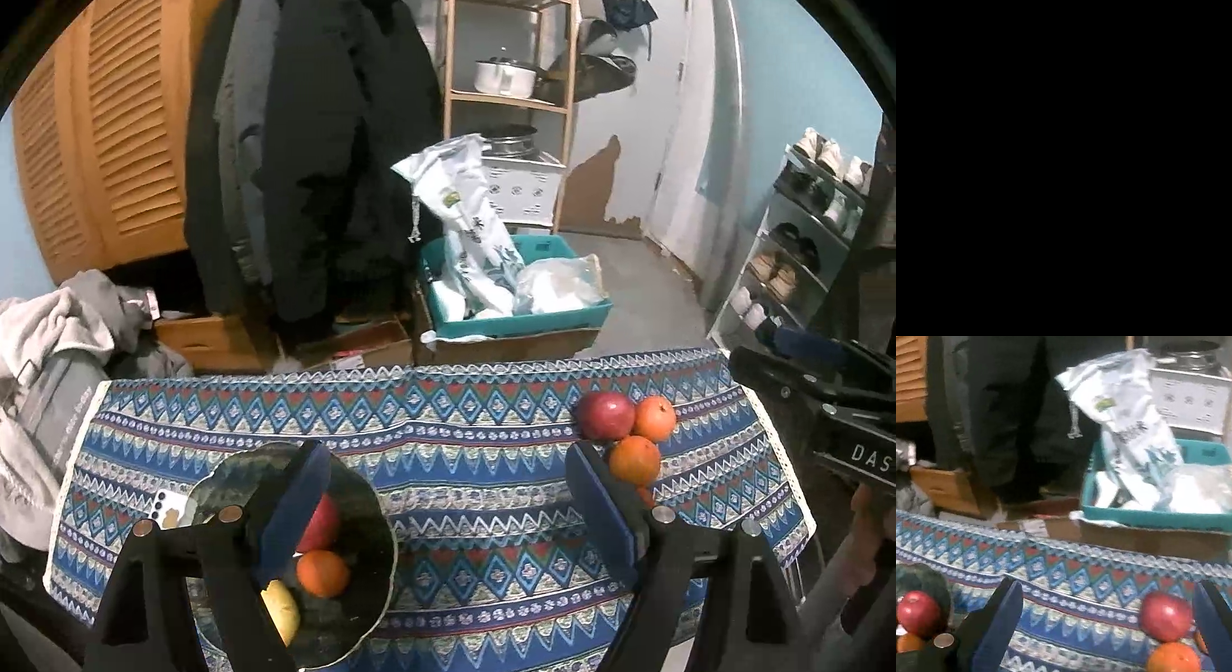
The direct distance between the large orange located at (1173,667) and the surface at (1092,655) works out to 0.112 meters.
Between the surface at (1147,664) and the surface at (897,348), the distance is 1.007 meters.
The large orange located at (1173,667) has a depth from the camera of 0.269 meters.
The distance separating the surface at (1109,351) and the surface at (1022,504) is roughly 0.542 meters.
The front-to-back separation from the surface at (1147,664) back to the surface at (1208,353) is 0.376 meters.
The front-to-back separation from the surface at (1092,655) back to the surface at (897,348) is 0.356 meters.
